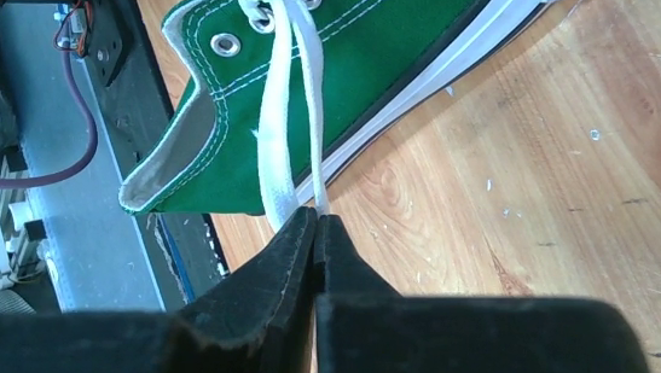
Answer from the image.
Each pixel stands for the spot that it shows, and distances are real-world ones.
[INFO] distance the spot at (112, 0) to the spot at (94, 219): 10 inches
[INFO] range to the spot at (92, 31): 17 inches
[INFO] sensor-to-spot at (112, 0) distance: 15 inches
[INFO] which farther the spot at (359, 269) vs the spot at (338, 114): the spot at (338, 114)
